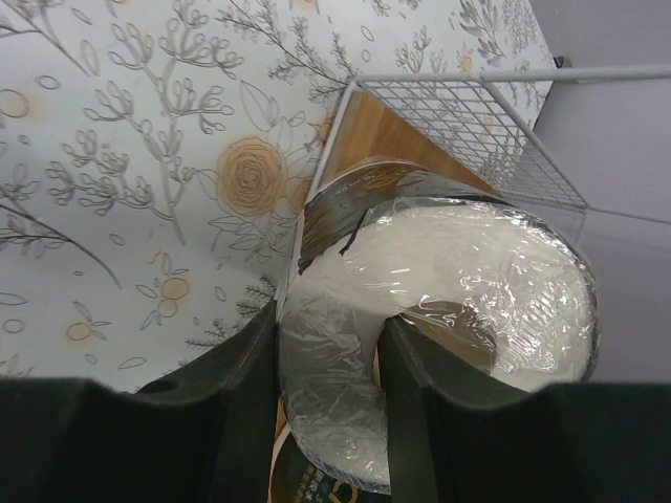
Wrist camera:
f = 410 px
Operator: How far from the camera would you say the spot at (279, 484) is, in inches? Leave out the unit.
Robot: 9.2
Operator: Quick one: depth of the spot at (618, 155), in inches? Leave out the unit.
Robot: 13.9
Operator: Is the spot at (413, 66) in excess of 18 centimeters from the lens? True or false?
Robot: true
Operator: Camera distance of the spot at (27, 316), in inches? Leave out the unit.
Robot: 6.2
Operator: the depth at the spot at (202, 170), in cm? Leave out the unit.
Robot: 18.7
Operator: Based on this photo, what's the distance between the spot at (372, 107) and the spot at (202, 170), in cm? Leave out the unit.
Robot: 10.0
